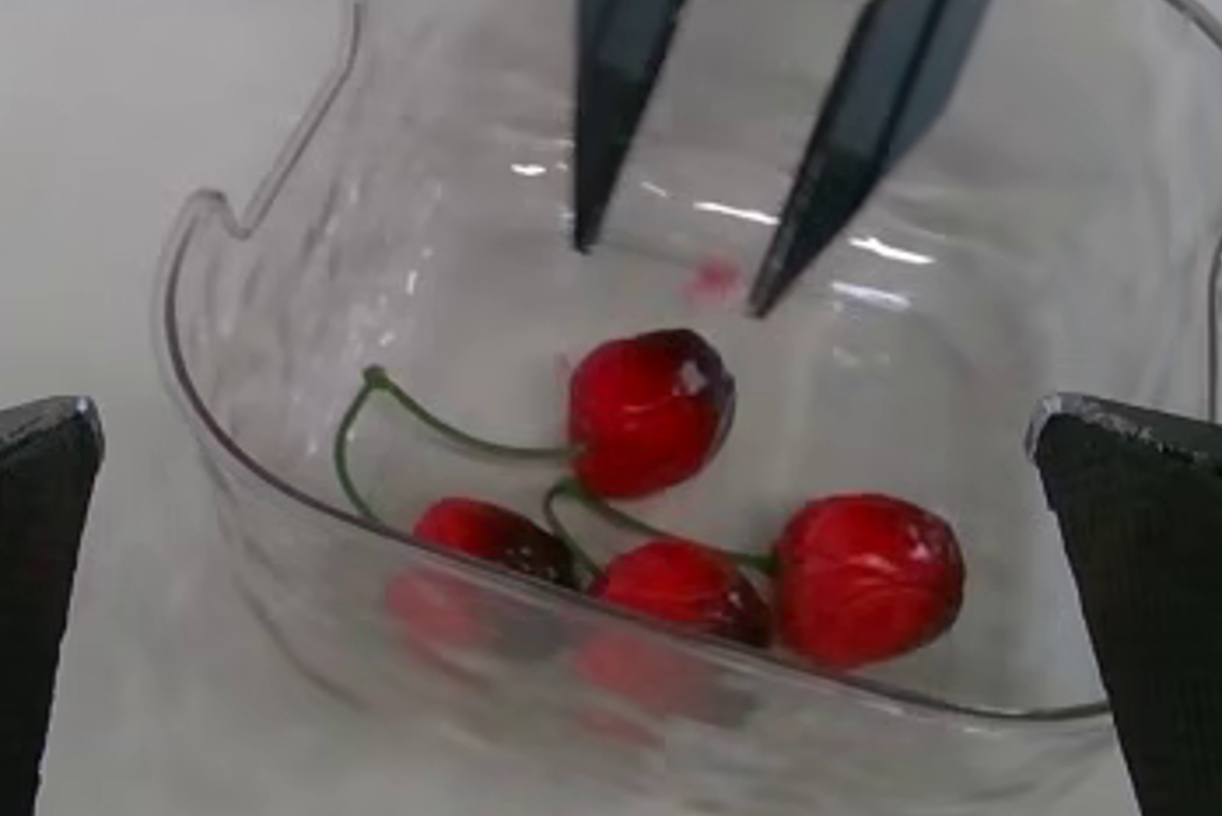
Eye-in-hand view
Q: How much jaw opening does the cherries require in inches? A rough figure will do.
A: 1 in
Q: How much distance separates the camera from the cherries?
[A] 9 in [B] 5 in
A: [A]
